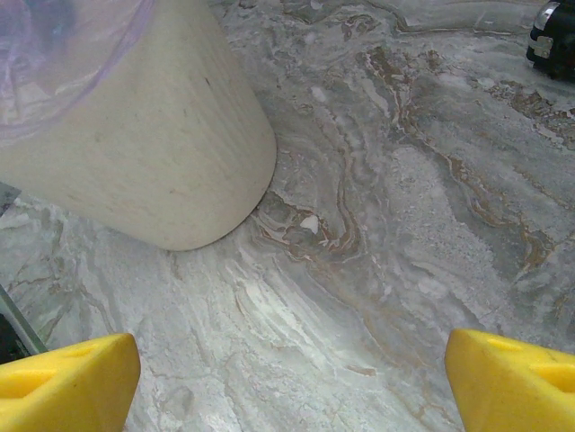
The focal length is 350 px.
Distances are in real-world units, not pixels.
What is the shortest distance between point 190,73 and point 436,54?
11.87 inches

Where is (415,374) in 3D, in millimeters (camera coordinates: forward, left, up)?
(278, -101, -126)

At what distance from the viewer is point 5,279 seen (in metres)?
0.524

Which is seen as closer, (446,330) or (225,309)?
(446,330)

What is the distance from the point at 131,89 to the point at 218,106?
0.081 meters

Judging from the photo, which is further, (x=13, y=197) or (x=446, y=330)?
(x=13, y=197)

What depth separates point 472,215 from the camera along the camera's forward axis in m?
0.313

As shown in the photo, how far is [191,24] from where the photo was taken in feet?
0.758

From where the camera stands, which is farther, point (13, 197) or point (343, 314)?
point (13, 197)

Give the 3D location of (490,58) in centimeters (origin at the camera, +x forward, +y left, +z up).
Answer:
(37.3, -21.7, 17.0)

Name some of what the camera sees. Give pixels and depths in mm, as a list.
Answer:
- bench (377,226): 342 mm

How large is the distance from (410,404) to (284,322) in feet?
0.415

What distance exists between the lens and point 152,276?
420 millimetres

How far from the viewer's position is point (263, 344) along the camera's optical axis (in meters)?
0.335

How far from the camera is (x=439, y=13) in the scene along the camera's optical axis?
0.427 metres

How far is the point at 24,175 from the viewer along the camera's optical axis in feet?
0.730

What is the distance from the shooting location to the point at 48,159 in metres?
0.214

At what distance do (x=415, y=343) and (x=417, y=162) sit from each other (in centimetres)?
17.4
